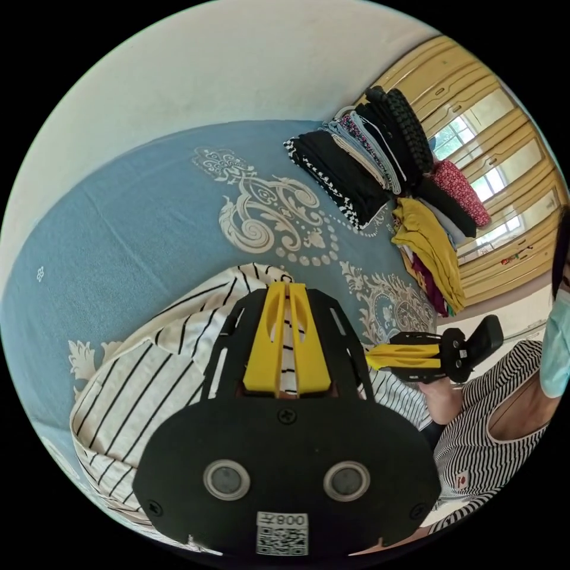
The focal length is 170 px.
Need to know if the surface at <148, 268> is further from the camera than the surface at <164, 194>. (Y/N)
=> N
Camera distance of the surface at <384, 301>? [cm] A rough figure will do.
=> 36 cm
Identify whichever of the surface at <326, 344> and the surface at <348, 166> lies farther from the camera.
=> The surface at <348, 166>
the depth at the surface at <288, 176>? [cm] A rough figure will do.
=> 33 cm
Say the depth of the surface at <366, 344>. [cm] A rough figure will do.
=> 30 cm
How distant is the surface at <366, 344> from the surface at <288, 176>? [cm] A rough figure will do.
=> 40 cm
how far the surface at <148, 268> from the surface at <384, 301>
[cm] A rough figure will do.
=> 45 cm
